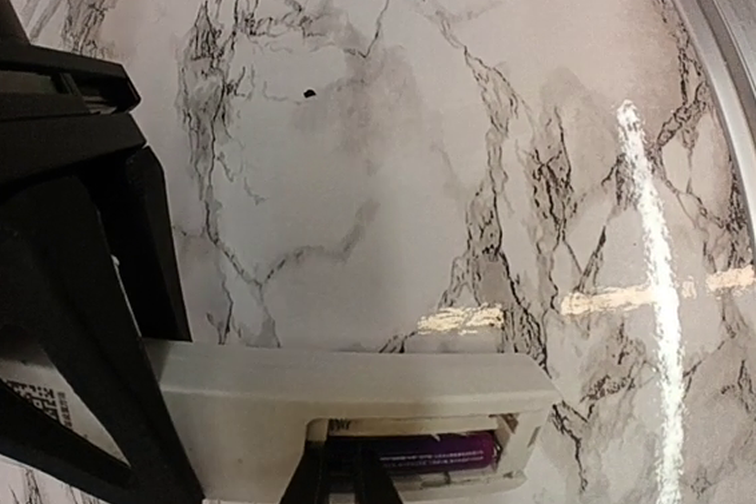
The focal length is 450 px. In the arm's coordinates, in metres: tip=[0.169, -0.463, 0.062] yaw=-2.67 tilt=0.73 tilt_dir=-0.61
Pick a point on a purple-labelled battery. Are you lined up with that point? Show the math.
Purple-labelled battery: at (466, 451)
Going straight down, the gripper lands at: (342, 466)
Gap right in the picture ≈ 0.026 m
Gap up in the picture ≈ 0.000 m
Picture right, in the arm's axes = (cos(yaw), sin(yaw)) = (cos(-2.67), sin(-2.67)) = (-0.891, -0.454)
Picture up, in the arm's axes = (-sin(yaw), cos(yaw)) = (0.454, -0.891)
Move = gap right · picture right + gap up · picture up = 0.026 · (-0.891, -0.454) + 0.000 · (0.454, -0.891) = (-0.023, -0.012) m
New position = tip + move = (0.169, -0.463) + (-0.023, -0.012) = (0.146, -0.475) m
Length of the move = √((-0.023)² + (-0.012)²) = 0.026 m
Lined up (within 0.02 m)? 0.026 ≥ 0.02, so no
